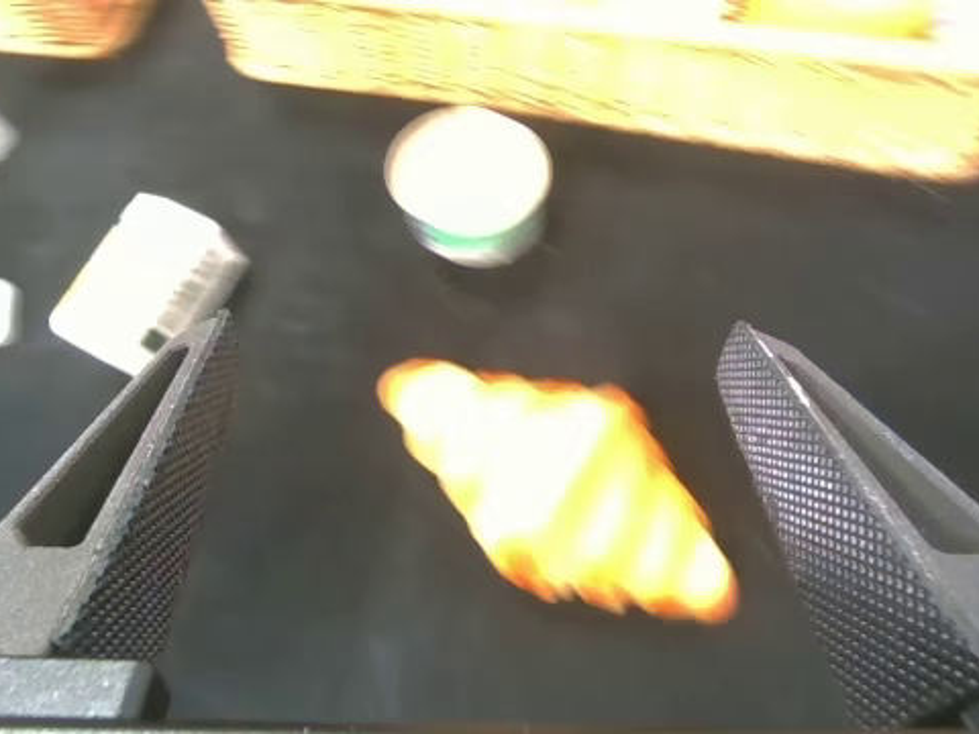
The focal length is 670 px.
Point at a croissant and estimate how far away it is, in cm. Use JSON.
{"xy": [557, 490], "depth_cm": 24.8}
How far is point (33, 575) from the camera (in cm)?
7.3
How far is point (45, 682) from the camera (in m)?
0.06
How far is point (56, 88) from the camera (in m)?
0.42
